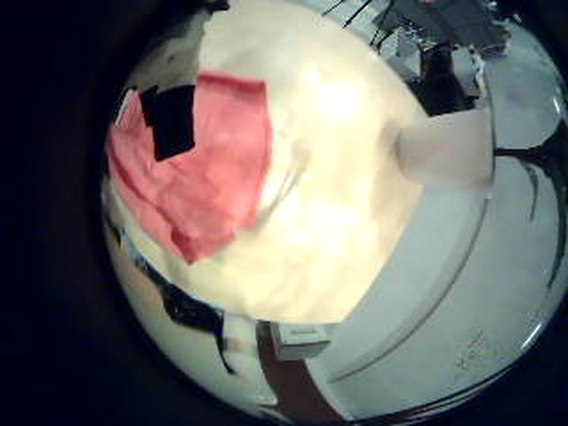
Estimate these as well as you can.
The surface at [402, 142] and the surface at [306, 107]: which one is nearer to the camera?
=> The surface at [306, 107].
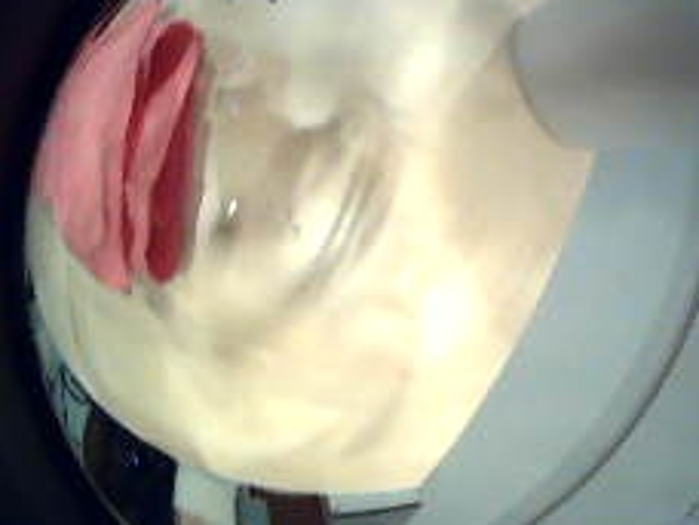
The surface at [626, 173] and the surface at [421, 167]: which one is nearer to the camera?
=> The surface at [421, 167].
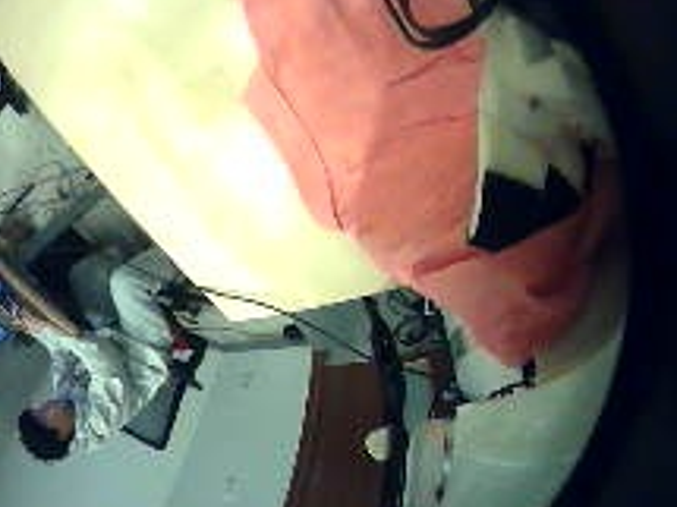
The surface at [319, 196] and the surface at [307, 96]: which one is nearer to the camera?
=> The surface at [307, 96].
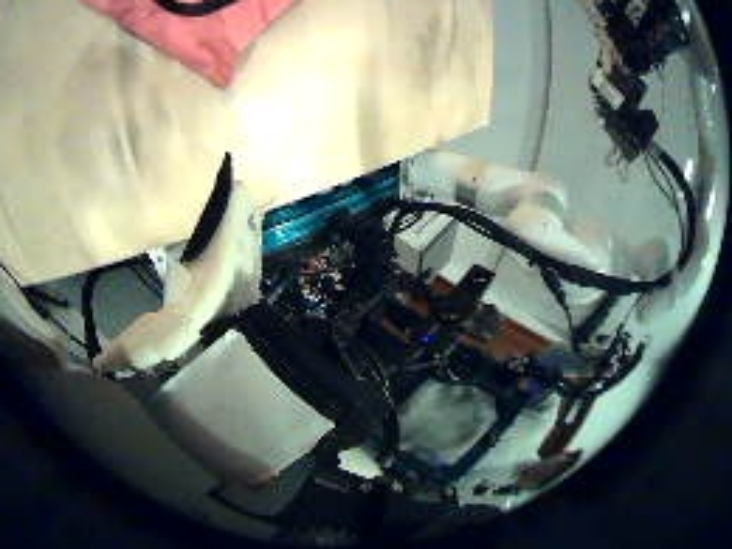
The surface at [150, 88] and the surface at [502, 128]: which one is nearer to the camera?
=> The surface at [150, 88].
